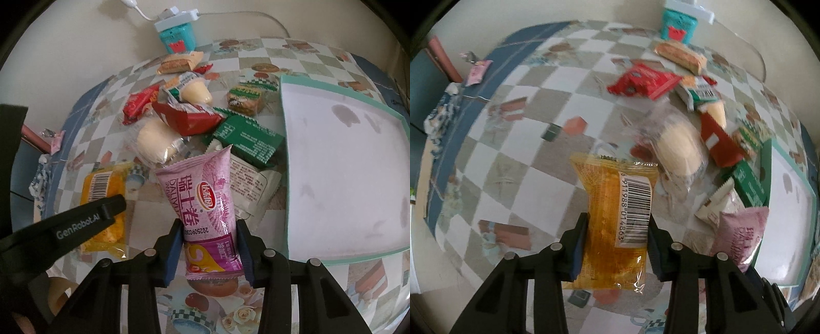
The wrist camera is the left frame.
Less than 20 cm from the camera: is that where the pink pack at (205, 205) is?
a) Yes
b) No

a

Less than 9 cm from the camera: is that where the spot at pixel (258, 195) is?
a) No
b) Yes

a

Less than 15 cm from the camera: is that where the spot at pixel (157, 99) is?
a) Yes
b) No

b

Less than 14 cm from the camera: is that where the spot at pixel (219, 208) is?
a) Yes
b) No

a

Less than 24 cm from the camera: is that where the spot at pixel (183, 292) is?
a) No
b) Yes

b

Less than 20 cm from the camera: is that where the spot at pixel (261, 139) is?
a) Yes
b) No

a

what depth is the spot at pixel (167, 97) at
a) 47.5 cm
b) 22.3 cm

b

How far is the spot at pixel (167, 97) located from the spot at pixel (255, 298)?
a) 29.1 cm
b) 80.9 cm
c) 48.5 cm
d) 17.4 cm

a

